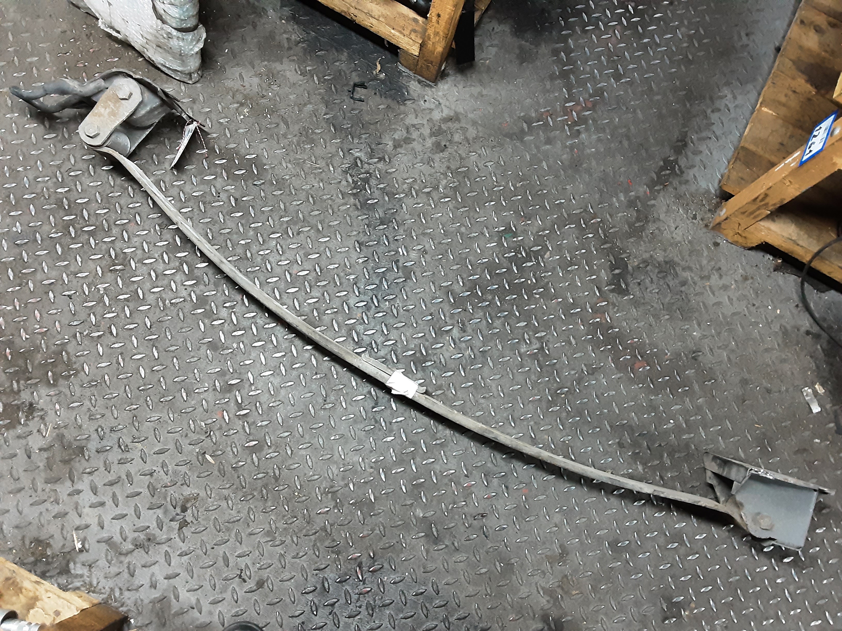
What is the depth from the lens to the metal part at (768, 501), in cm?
123.5
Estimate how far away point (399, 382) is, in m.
1.175
